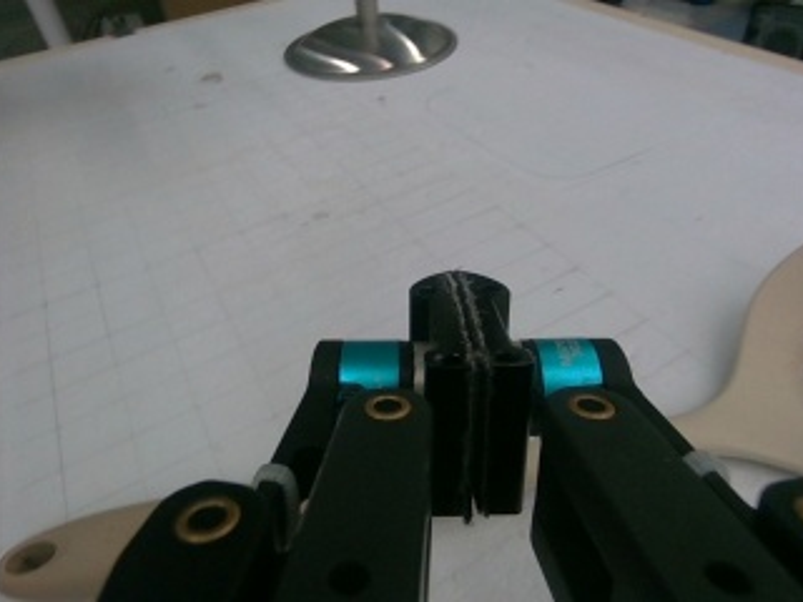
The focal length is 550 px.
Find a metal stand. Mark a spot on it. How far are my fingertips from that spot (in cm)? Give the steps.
Where the fingertips would meet: pixel (441, 332), depth: about 11.2 cm
Metal stand: pixel (375, 43), depth: about 44.8 cm
Forward = object depth - fingertip depth = 44.8 - 11.2 = 33.6 cm
Right of the fingertips: about -2.8 cm
Down from the fingertips: about -21.8 cm
Total distance = sqrt(forward^2 + right^2 + down^2) = sqrt(33.6^2 + (-2.8)^2 + (-21.8)^2) = 40.2 cm
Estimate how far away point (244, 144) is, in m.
0.351
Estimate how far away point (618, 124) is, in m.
0.334
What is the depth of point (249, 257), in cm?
26.4
